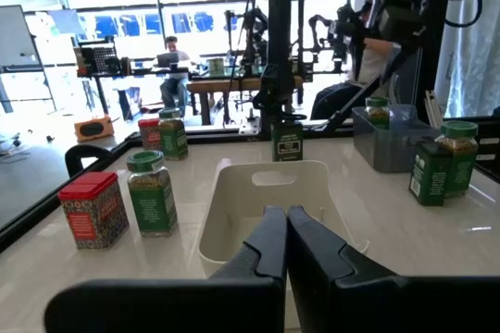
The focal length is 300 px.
Find x, y, z, in cm, such that the green-capped jar is at the fingertip point plus (x, y, z) along the camera axes x forward, y left, z up.
=> 26.7, 14.0, -0.6
